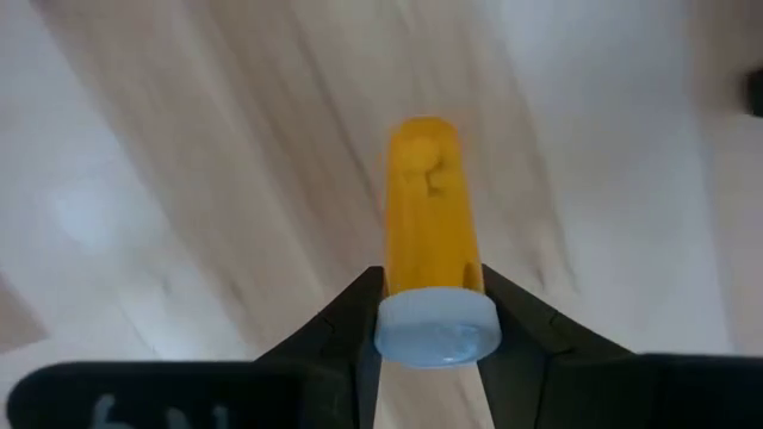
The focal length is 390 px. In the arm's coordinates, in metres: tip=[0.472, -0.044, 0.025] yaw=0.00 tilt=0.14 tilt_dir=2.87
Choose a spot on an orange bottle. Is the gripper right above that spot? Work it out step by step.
Orange bottle: pixel (432, 204)
Going straight down, the gripper lands at: (421, 281)
Gap right in the picture ≈ 0.002 m
Gap up in the picture ≈ 0.025 m
Picture right, in the arm's axes = (cos(yaw), sin(yaw)) = (cos(0.00), sin(0.00)) = (1.000, 0.000)
Picture up, in the arm's axes = (-sin(yaw), cos(yaw)) = (0.000, 1.000)
Move = gap right × picture right + gap up × picture up = 0.002 × (1.000, 0.000) + 0.025 × (0.000, 1.000) = (0.002, 0.025) m
New position = tip + move = (0.472, -0.044) + (0.002, 0.025) = (0.474, -0.019) m
Length of the move = √(0.002² + 0.025²) = 0.025 m
Lined up (within 0.02 m)? 0.025 ≥ 0.02, so no
